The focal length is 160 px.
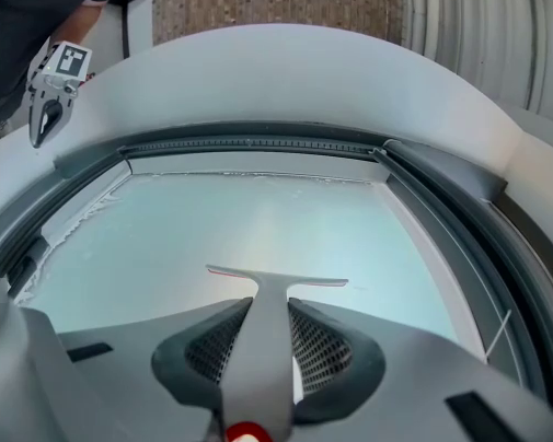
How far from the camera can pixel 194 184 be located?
1.184 feet

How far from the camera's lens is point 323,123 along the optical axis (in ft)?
1.292

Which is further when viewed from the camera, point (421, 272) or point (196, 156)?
point (196, 156)

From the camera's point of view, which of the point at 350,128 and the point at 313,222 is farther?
the point at 350,128

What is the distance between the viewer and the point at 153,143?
1.202 feet

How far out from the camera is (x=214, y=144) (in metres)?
0.367

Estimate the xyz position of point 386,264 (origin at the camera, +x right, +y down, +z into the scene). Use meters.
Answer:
(0.152, 0.060, 0.201)

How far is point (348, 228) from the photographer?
0.258 meters

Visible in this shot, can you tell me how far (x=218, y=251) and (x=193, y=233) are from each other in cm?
5.9

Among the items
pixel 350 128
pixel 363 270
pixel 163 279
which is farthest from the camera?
pixel 350 128

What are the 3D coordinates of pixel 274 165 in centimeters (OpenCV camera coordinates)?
(-0.5, -13.4, 38.7)

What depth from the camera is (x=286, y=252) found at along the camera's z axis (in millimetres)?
218

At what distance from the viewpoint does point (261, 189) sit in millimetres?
344

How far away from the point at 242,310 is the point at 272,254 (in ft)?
0.381

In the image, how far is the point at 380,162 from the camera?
0.311 metres

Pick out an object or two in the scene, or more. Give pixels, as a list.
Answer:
- squeegee (267, 313)
- glass (252, 231)

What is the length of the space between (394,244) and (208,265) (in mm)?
276

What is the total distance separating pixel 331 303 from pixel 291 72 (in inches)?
18.90
